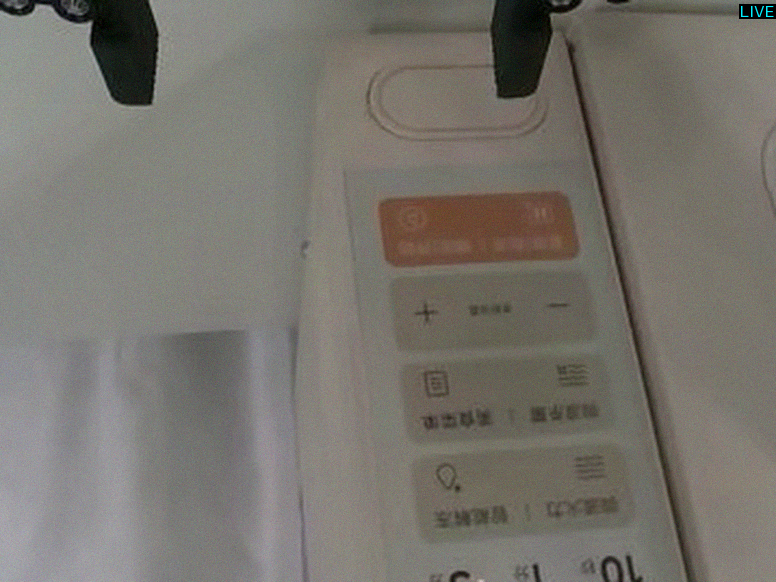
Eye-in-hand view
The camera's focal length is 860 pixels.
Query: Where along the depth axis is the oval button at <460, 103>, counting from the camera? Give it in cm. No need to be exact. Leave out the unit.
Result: 27
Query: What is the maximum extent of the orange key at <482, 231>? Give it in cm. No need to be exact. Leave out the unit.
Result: 6
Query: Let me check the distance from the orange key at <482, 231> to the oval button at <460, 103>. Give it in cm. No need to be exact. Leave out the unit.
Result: 5
